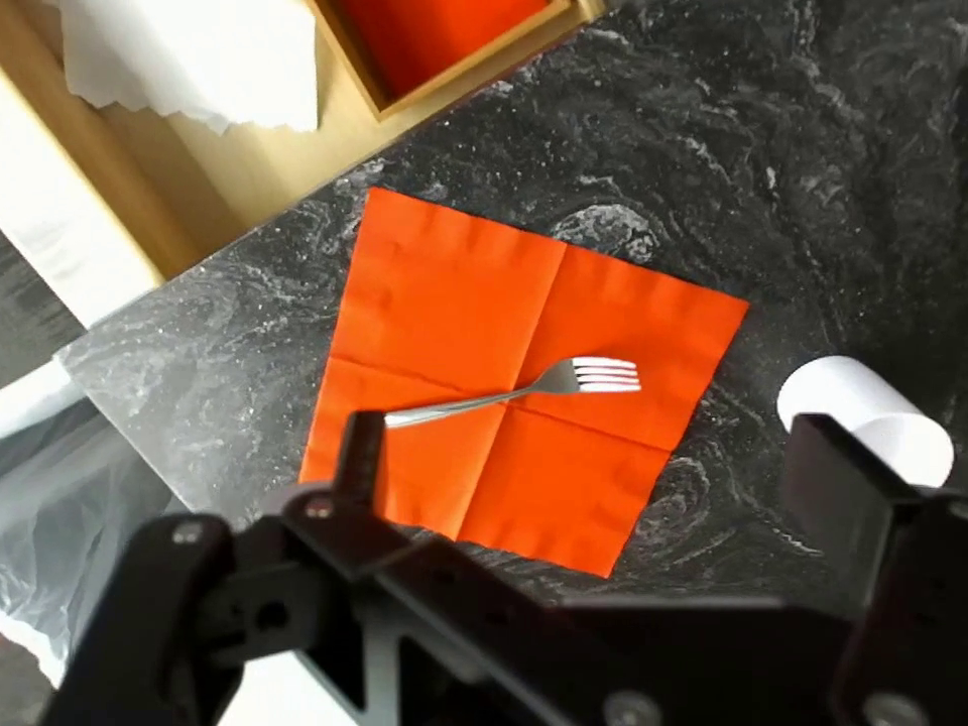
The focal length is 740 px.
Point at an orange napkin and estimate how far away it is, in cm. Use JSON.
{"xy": [479, 300], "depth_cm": 48.5}
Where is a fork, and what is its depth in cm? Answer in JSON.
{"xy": [587, 374], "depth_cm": 50.1}
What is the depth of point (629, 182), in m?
0.447
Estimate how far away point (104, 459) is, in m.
1.059
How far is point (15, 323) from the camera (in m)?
1.494
